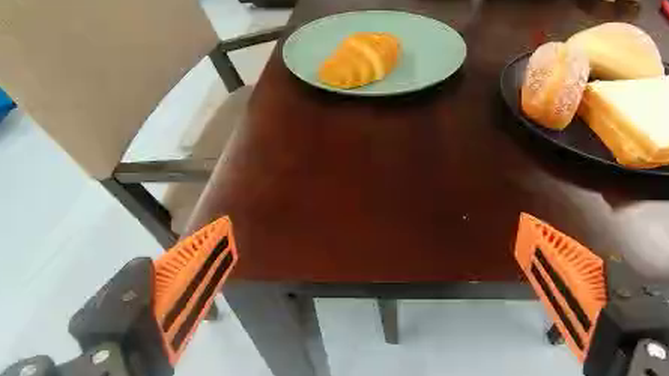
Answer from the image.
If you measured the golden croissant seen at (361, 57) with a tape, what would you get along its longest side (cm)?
~10.3 cm
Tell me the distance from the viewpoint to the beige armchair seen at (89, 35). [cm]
~51.9 cm
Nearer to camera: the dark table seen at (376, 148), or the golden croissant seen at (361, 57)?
The dark table
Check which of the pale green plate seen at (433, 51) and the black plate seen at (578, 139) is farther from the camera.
The pale green plate
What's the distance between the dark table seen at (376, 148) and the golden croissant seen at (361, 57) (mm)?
~134 mm
